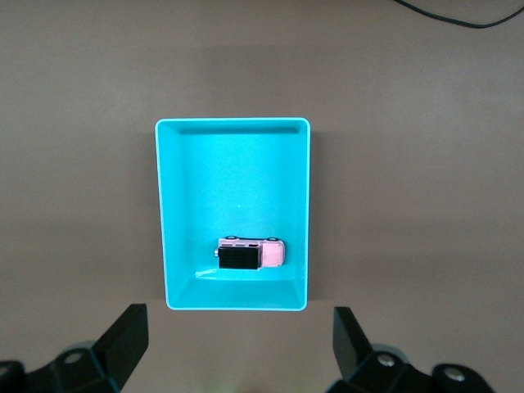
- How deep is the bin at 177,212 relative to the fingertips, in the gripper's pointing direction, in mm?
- I'd say 405 millimetres.
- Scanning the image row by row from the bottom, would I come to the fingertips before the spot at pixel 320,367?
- No.
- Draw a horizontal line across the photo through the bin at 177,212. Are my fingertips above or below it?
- In the photo, the fingertips are below the bin at 177,212.
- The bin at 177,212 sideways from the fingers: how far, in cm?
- Close to 14.0 centimetres left.
